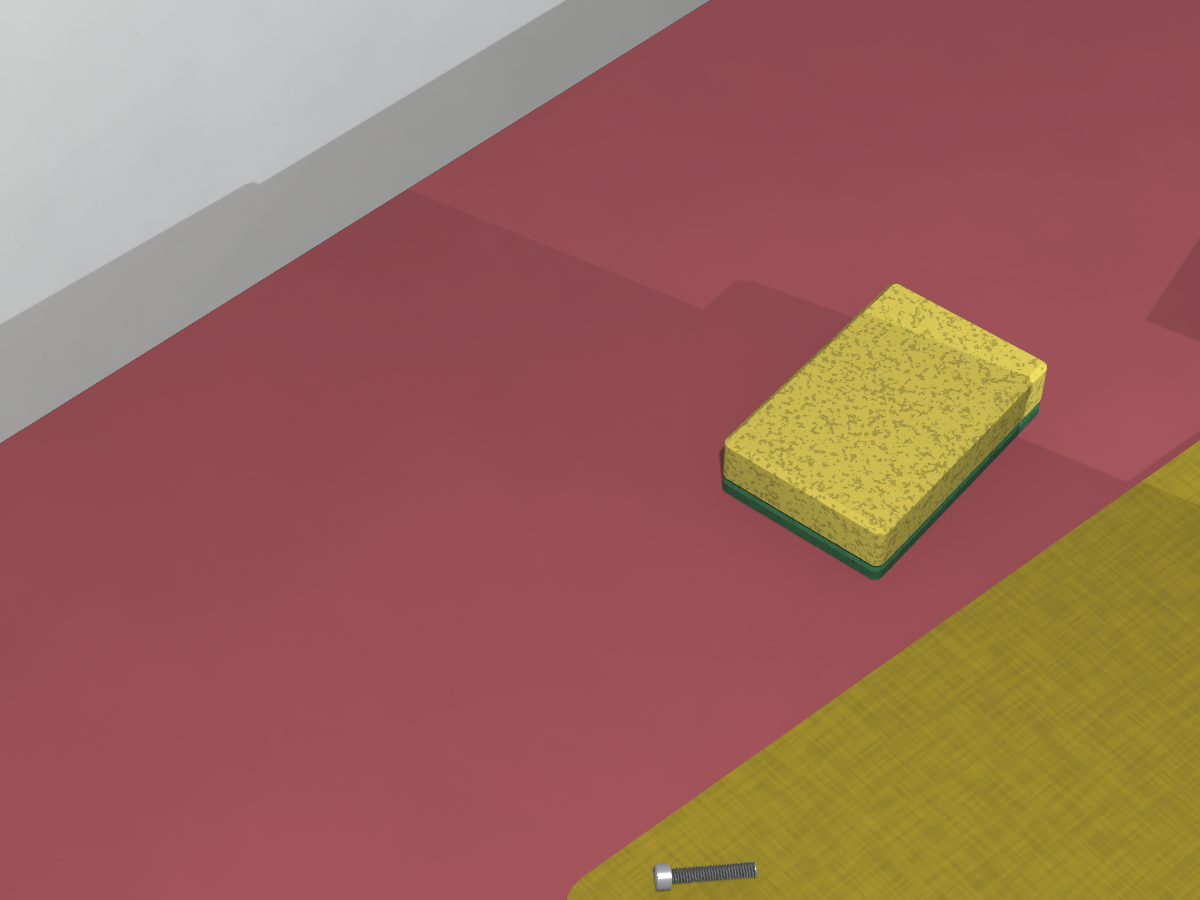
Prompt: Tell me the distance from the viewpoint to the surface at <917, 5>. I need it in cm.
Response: Around 102.1 cm

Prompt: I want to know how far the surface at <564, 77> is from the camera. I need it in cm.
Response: Around 109.7 cm

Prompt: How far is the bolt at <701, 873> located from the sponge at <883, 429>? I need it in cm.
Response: Around 17.6 cm

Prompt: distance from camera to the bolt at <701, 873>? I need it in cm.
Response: Around 72.8 cm

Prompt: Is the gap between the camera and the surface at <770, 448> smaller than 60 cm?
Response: No

